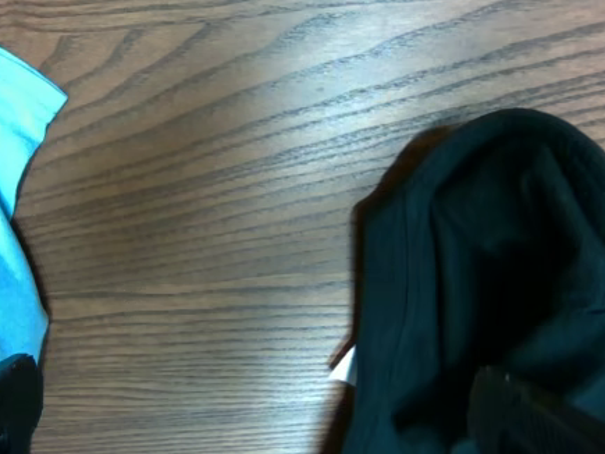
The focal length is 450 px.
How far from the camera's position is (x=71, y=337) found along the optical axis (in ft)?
0.725

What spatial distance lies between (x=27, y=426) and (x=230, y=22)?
6.67 inches

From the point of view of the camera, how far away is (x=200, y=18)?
192 millimetres

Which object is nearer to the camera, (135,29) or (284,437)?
(135,29)

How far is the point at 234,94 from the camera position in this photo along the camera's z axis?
20.0 centimetres

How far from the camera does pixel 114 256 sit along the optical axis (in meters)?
0.213

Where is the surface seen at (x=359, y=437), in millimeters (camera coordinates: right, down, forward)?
(29, 110, 241)

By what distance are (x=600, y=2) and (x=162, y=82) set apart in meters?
0.195

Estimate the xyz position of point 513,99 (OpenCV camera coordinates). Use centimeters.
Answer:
(9.5, -5.8, 21.3)

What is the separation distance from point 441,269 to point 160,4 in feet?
0.577

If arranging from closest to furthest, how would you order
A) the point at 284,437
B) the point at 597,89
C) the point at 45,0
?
the point at 45,0, the point at 597,89, the point at 284,437

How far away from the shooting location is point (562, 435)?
0.072 m

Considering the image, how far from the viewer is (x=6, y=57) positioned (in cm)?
18.4

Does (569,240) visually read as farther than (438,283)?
No

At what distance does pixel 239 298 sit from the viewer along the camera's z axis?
0.224 metres

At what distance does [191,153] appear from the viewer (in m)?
0.205

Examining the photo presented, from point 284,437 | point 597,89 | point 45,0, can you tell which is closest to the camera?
point 45,0

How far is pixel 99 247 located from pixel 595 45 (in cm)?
24.5

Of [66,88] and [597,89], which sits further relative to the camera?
[597,89]

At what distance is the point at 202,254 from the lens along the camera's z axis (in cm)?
21.7

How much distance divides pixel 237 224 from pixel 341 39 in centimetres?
9.6

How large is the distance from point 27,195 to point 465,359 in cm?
22.8

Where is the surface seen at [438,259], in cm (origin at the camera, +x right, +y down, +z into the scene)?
(6.4, 1.6, 22.3)
